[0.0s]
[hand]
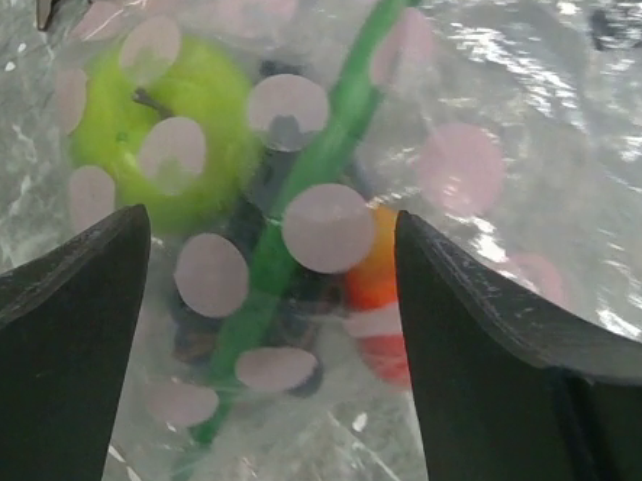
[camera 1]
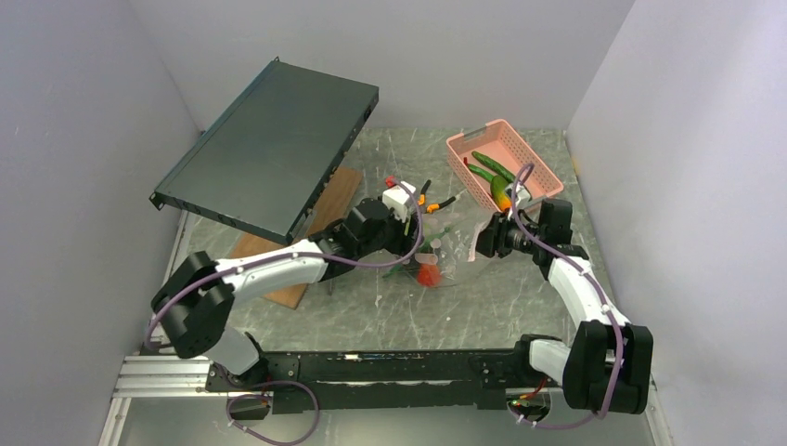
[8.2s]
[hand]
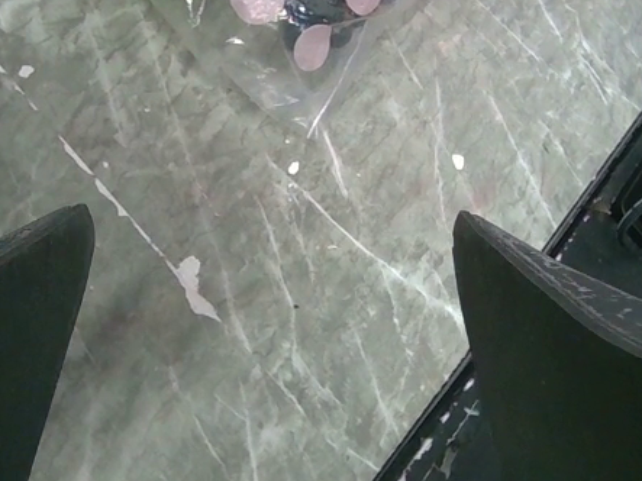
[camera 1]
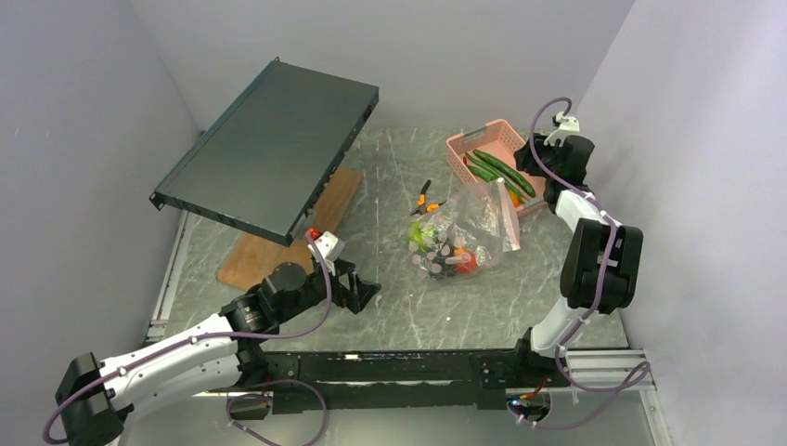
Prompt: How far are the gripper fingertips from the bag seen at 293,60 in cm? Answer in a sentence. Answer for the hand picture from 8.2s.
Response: That's about 16.6 cm.

